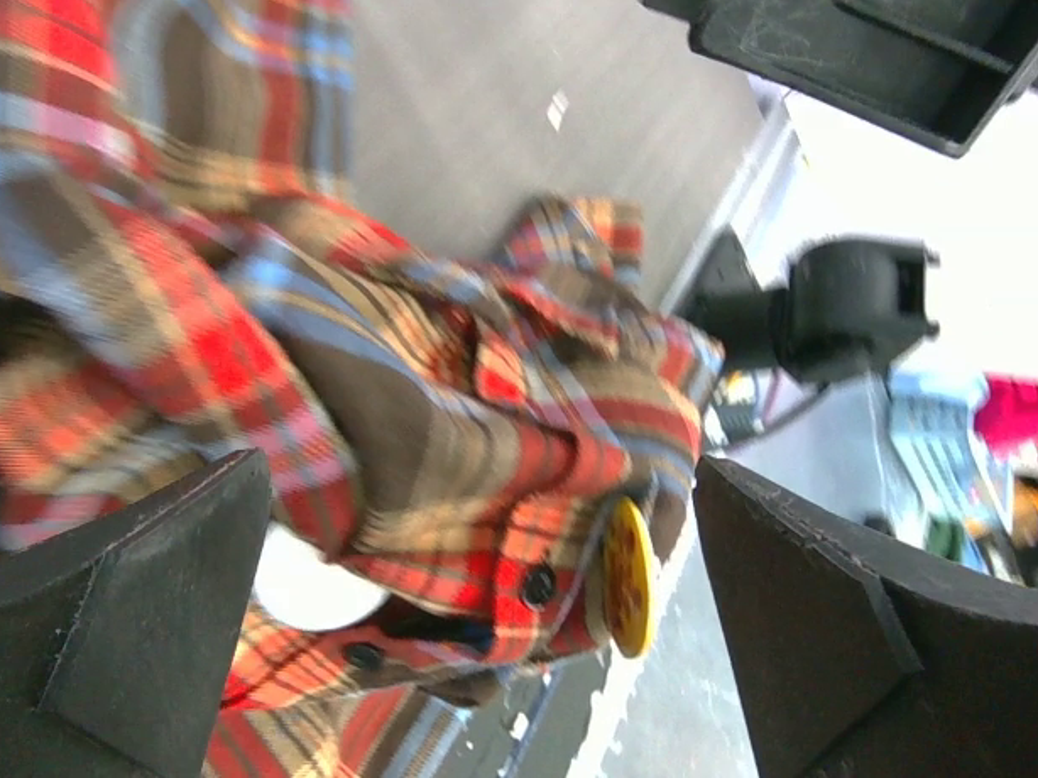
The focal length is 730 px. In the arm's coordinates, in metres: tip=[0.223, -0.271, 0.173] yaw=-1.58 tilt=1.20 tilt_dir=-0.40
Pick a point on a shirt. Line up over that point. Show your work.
Shirt: pixel (114, 271)
Spot straight below the gripper: (342, 471)
Gap right in the image ≈ -0.054 m
Gap up in the image ≈ 0.043 m
Image right, in the arm's axes = (cos(yaw), sin(yaw)) = (cos(-1.58), sin(-1.58)) = (-0.009, -1.000)
Image up, in the arm's axes = (-sin(yaw), cos(yaw)) = (1.000, -0.009)
Move = gap right * image right + gap up * image up = -0.054 * (-0.009, -1.000) + 0.043 * (1.000, -0.009) = (0.043, 0.054) m
Target = tip + move = (0.223, -0.271) + (0.043, 0.054) = (0.266, -0.217) m
Distance to move = sqrt(0.043^2 + 0.054^2) = 0.069 m
Lined up to begin with (within 0.02 m)? 0.069 >= 0.02, so no
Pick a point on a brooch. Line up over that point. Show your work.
Brooch: pixel (626, 575)
Spot straight below the gripper: (342, 471)
Gap right in the image ≈ 0.087 m
Gap up in the image ≈ -0.030 m
Image right, in the arm's axes = (cos(yaw), sin(yaw)) = (cos(-1.58), sin(-1.58)) = (-0.009, -1.000)
Image up, in the arm's axes = (-sin(yaw), cos(yaw)) = (1.000, -0.009)
Move = gap right * image right + gap up * image up = 0.087 * (-0.009, -1.000) + (-0.030) * (1.000, -0.009) = (-0.031, -0.087) m
Target = tip + move = (0.223, -0.271) + (-0.031, -0.087) = (0.192, -0.358) m
Distance to move = sqrt((-0.031)^2 + (-0.087)^2) = 0.092 m
Lined up to begin with (within 0.02 m)? 0.092 >= 0.02, so no
